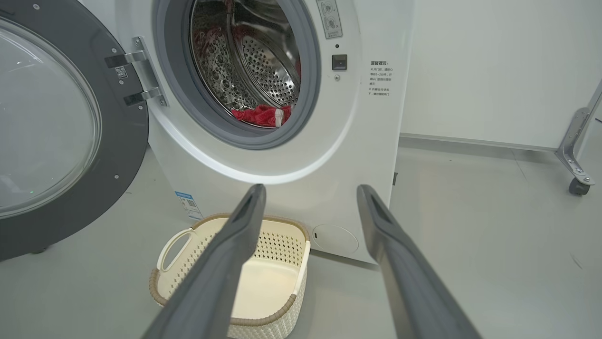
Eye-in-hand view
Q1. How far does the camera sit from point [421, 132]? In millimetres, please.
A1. 932

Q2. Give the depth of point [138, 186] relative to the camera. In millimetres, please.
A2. 994

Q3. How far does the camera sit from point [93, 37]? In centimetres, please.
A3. 40

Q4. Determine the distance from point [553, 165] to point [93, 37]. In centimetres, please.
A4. 139

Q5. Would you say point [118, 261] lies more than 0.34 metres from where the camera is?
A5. Yes

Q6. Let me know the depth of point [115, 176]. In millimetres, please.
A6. 457

